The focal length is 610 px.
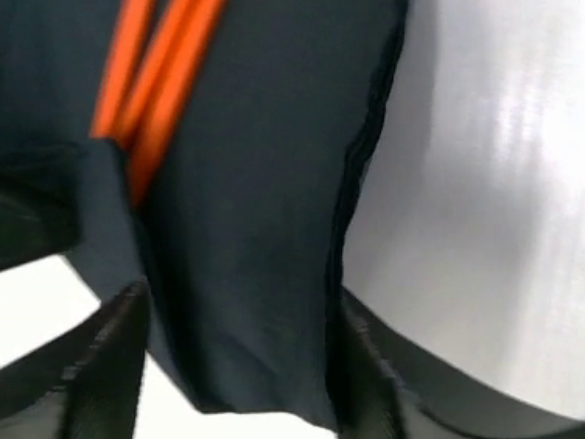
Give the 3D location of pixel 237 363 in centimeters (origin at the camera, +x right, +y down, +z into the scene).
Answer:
(-1.8, 4.6, 19.3)

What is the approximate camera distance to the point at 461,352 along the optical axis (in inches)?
6.47

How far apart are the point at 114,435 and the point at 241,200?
0.295 feet

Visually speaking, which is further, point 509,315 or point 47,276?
point 47,276

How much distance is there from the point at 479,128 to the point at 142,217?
11.0 centimetres

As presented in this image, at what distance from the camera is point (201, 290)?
194 millimetres

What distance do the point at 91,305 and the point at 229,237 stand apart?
7.3cm

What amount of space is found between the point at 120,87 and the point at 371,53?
80mm

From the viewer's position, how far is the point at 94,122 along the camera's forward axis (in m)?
0.208

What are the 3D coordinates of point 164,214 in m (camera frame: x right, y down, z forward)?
(-0.042, -0.002, 0.198)

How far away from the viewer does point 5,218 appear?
18.8 cm

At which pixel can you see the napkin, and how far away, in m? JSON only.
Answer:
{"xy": [260, 209], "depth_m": 0.181}

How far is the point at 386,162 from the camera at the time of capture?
0.166 metres

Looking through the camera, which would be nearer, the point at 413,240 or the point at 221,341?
the point at 413,240

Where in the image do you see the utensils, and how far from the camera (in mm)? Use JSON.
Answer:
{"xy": [175, 22], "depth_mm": 174}

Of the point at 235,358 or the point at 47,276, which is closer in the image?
the point at 235,358

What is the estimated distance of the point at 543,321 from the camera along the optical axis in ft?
0.506

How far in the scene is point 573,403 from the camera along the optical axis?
15.4 centimetres

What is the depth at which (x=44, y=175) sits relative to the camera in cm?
21.5
